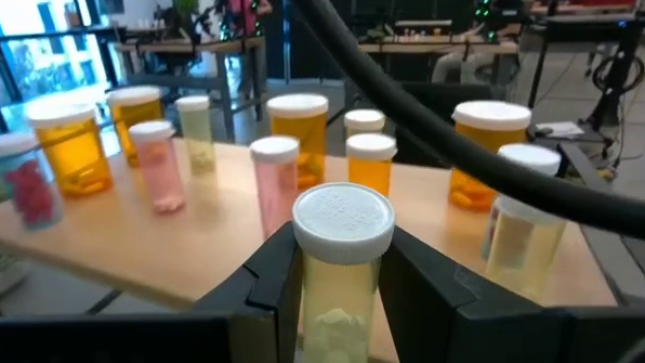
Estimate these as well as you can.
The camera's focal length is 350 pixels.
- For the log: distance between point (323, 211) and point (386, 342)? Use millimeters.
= 85
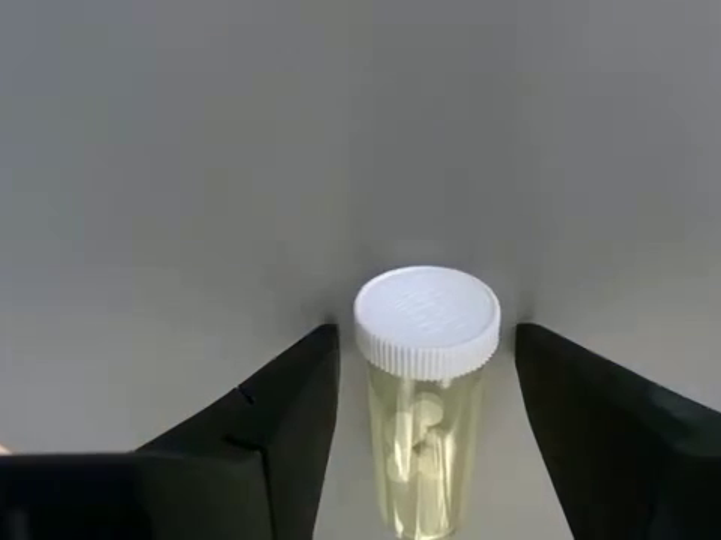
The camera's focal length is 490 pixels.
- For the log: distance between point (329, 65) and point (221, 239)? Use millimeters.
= 39
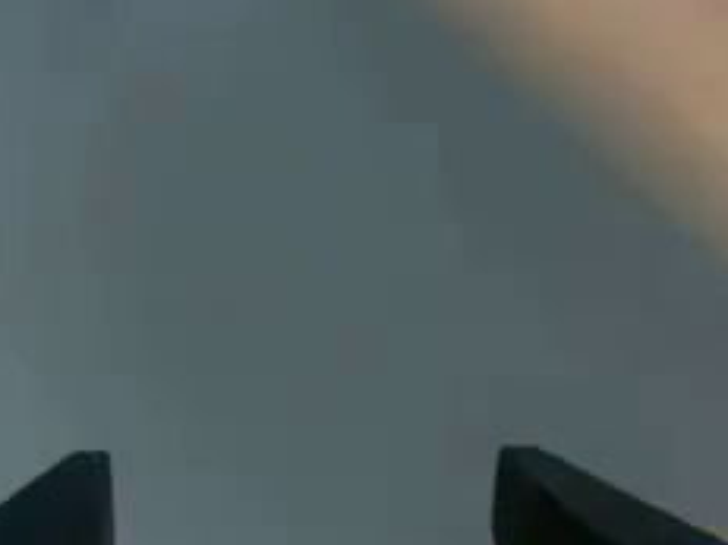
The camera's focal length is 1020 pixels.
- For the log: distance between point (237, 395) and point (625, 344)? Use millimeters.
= 144
